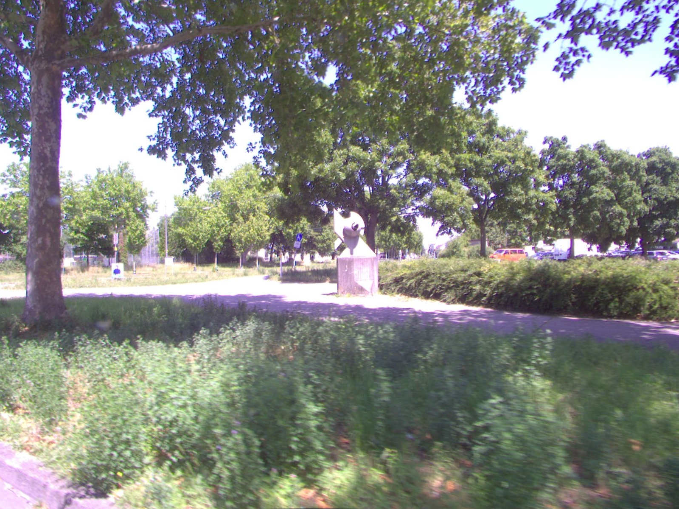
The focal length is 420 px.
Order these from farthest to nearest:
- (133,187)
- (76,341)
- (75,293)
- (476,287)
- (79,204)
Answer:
(133,187), (79,204), (75,293), (476,287), (76,341)

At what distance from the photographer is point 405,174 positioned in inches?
970

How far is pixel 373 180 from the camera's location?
2584cm

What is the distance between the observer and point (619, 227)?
98.1ft

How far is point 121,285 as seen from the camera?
76.3 ft

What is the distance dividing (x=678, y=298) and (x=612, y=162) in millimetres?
25725

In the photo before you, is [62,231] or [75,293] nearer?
[62,231]

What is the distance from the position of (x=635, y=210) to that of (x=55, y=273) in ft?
112

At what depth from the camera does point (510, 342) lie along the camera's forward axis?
6.60 metres

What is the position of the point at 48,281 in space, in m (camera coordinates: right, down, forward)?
(-5.63, 0.50, 7.71)

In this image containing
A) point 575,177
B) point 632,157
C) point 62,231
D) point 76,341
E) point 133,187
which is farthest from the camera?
point 133,187

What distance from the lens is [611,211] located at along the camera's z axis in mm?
29939

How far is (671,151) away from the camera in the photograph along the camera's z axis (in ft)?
116

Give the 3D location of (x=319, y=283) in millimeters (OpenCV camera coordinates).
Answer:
(-1189, 1588, 23918)

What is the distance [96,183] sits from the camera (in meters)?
51.3

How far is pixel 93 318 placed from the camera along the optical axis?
903 cm

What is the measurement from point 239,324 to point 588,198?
30020 millimetres

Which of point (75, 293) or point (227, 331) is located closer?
point (227, 331)

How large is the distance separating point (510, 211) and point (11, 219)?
5243 cm

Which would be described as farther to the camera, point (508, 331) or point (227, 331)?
point (508, 331)

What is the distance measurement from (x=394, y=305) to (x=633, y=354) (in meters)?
7.41

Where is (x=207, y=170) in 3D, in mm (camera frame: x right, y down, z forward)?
(-4089, -2506, 12713)

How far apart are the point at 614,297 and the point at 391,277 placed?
25.6 feet
